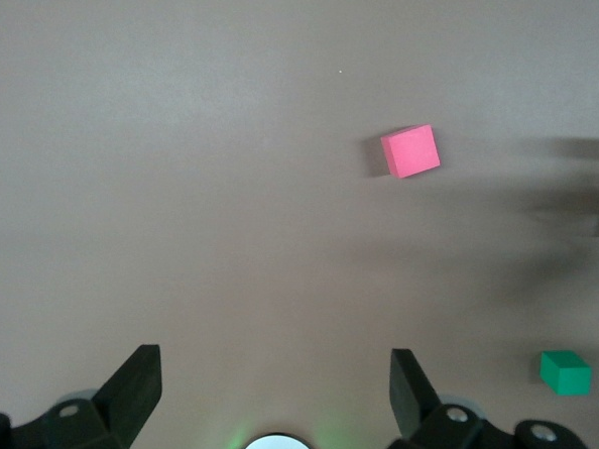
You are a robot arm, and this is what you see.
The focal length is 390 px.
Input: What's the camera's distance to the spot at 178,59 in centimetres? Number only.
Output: 57.4
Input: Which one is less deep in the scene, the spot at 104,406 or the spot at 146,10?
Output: spot at 104,406
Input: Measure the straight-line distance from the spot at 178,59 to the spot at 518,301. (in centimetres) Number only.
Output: 66.2
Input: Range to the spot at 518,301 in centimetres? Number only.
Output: 64.4
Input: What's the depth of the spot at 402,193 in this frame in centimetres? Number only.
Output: 61.0
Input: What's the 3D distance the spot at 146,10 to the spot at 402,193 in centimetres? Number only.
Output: 46.5
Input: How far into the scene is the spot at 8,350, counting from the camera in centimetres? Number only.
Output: 69.7
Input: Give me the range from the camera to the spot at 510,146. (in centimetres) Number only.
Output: 58.8
